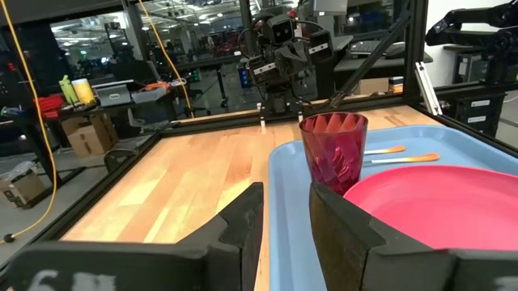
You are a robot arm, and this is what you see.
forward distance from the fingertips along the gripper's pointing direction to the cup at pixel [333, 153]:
8.9 in
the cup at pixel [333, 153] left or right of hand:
right
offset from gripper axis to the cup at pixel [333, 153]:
3.3 in to the right, 2.7 in down
